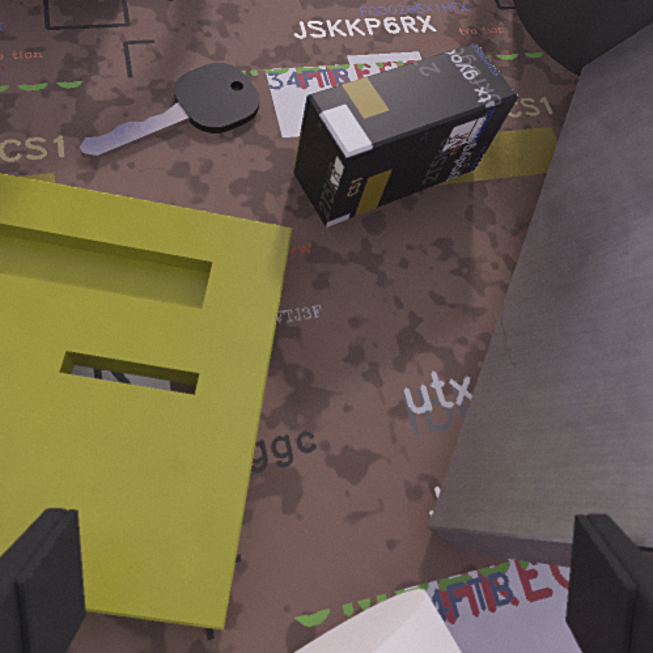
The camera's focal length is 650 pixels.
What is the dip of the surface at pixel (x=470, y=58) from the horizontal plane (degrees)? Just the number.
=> 0
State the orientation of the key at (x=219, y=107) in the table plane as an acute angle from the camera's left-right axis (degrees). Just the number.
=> 35
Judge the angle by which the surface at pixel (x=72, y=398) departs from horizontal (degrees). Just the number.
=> 0
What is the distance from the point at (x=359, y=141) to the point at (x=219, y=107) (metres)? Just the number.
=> 0.058
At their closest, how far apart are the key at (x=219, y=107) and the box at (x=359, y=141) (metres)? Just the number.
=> 0.023
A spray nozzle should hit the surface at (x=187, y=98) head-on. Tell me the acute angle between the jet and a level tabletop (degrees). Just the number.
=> 89
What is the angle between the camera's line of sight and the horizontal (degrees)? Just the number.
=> 65
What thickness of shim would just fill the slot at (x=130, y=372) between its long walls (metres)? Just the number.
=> 0.005
